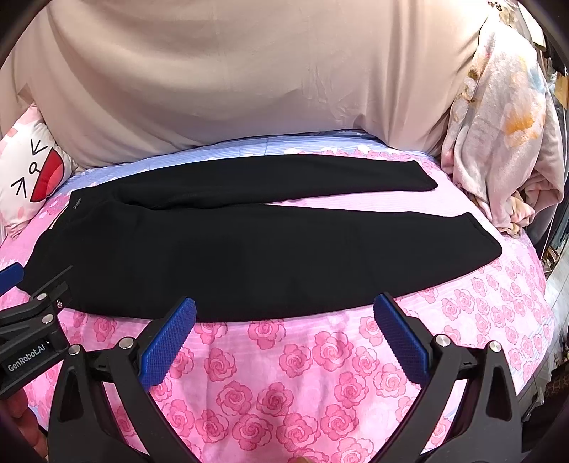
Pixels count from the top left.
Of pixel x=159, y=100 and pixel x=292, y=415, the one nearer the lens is pixel x=292, y=415.
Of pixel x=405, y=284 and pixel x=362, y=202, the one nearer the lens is pixel x=405, y=284.
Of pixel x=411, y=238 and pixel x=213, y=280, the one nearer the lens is pixel x=213, y=280.
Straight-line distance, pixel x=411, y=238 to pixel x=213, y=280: 10.4 inches.
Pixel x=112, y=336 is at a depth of 6.5 inches.
